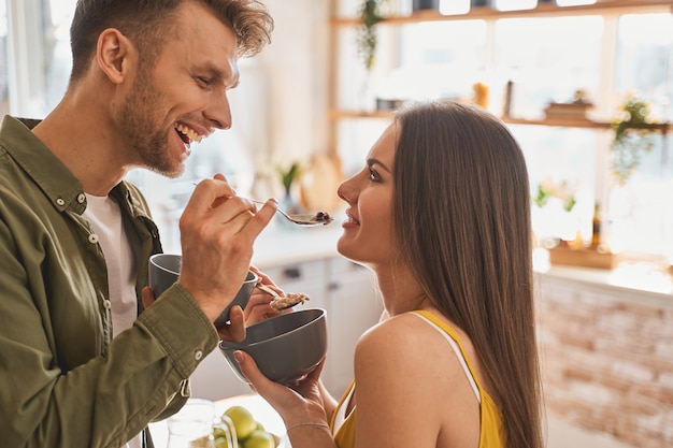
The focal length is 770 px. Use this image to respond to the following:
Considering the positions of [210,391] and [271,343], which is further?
[210,391]

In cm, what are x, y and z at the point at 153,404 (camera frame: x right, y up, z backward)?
(-26, -26, -111)

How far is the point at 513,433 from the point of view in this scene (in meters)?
1.36

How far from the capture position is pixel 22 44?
3453 mm

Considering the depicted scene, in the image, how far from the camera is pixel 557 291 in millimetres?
3564

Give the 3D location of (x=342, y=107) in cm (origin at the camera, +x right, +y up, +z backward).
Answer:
(4, 73, -486)

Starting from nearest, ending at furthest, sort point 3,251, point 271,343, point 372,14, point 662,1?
point 3,251 → point 271,343 → point 662,1 → point 372,14

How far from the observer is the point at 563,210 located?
375 cm

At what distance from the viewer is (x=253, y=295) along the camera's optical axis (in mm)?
1648

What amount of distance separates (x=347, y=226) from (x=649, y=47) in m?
2.75

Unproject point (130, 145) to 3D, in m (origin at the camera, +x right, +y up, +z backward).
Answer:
(-0.37, 0.14, -1.39)

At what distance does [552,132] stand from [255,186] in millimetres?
1658

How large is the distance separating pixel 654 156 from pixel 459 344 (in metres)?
2.74

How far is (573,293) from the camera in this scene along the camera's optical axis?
3.50 metres

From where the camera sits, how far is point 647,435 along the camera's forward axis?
10.7ft

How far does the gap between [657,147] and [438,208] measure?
2662 mm

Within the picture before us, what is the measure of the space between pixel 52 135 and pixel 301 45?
337 cm

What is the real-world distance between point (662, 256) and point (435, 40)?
183cm

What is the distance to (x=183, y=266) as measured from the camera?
117cm

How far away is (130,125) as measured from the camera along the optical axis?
137 cm

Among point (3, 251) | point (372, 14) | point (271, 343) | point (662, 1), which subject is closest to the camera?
point (3, 251)

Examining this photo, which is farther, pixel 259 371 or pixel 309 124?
pixel 309 124

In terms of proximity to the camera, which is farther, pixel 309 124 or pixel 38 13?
pixel 309 124
